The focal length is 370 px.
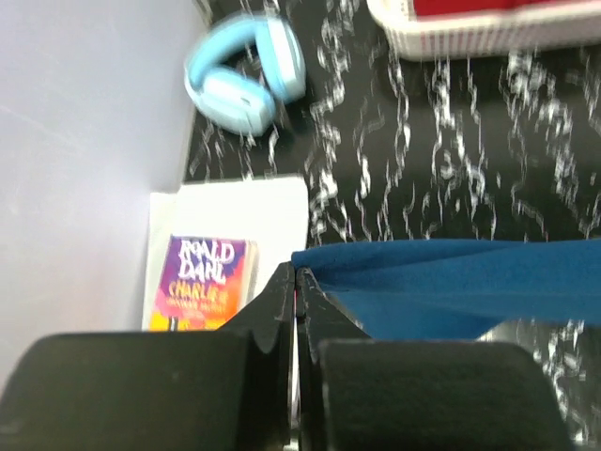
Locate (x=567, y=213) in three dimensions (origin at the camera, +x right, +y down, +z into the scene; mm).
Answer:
(316, -18, 430)

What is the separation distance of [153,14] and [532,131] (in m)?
0.579

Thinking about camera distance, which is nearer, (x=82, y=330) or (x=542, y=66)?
(x=82, y=330)

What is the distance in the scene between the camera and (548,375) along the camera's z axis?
395 millimetres

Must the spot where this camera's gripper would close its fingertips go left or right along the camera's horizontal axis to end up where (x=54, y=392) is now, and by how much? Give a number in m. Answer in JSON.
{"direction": "left", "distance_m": 0.019}

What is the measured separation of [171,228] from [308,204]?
0.718ft

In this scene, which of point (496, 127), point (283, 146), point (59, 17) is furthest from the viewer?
point (283, 146)

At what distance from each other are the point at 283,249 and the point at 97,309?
257 mm

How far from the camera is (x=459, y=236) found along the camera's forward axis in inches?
17.89

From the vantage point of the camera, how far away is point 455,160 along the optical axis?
481 mm

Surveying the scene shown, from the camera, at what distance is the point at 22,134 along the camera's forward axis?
0.380 m

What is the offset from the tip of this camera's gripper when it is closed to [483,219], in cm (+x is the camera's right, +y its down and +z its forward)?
(22.7, -3.1, 30.4)

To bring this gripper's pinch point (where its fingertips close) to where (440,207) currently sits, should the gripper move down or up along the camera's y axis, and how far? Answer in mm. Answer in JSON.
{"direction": "up", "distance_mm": 47}

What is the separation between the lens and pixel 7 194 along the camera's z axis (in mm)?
367

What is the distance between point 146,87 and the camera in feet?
1.823

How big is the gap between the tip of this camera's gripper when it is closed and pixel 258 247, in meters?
0.372

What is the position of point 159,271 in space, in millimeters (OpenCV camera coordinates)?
(-216, 64, 552)

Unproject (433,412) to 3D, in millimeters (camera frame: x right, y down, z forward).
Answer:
(11, 15, 30)

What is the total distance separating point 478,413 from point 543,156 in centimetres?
52.3

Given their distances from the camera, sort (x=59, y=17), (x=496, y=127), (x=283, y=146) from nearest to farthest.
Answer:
(x=59, y=17)
(x=496, y=127)
(x=283, y=146)

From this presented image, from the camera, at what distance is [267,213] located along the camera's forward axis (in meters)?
0.525

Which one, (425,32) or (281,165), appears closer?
(425,32)

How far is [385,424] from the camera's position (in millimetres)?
30

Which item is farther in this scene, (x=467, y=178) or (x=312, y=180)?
(x=312, y=180)

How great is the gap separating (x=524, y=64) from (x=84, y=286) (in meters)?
0.648

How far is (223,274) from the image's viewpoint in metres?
0.484

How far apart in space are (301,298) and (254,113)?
0.439 m
